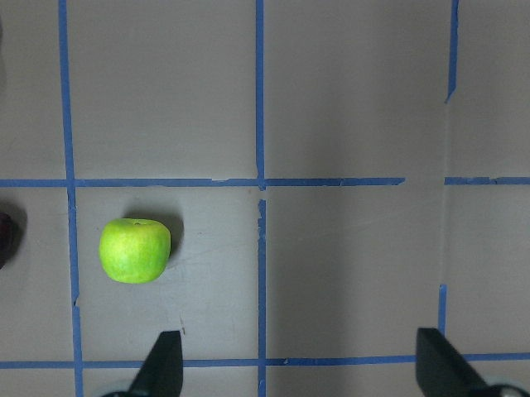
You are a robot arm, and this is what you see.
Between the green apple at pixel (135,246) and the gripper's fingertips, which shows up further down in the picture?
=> the gripper's fingertips
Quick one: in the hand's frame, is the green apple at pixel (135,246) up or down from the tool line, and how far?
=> 0.023 meters down
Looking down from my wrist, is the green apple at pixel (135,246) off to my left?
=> yes
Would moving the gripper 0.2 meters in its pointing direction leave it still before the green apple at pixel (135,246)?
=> yes
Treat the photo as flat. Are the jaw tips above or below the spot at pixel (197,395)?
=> above
